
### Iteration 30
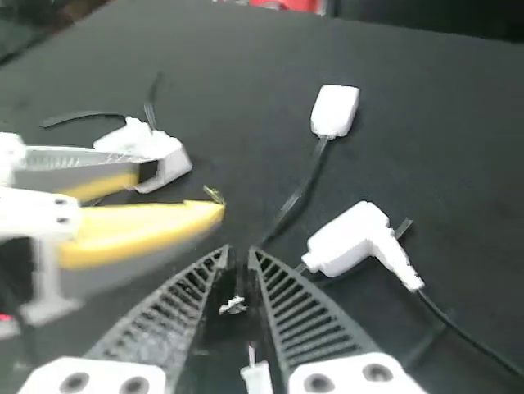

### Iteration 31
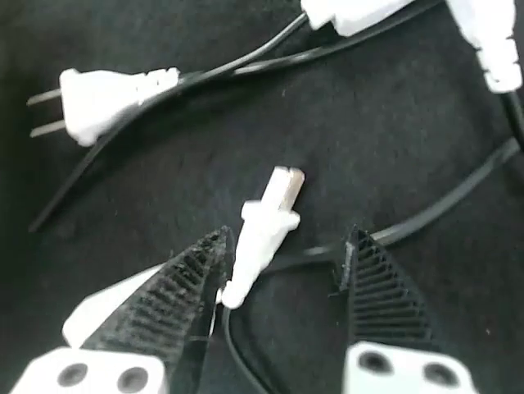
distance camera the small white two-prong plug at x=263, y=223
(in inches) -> 5.3 inches or so.
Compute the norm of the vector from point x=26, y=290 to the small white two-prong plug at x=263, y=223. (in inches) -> Roughly 4.2 inches in a straight line.
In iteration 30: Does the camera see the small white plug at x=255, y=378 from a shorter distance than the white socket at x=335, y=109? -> Yes
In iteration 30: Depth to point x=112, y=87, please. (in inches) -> Depth: 16.1 inches.
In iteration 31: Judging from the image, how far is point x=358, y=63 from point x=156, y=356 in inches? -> Looks like 4.4 inches.
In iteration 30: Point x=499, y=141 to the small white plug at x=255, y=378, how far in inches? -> About 9.4 inches apart.
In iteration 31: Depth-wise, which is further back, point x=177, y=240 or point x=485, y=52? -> The farther one is point x=177, y=240.
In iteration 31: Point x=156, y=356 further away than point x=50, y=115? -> No
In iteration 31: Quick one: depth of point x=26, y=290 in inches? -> Point x=26, y=290 sits about 6.2 inches away.
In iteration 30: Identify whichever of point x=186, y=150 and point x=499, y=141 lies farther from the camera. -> I think point x=186, y=150.
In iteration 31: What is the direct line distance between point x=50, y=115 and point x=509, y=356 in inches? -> Best guess: 8.1 inches.
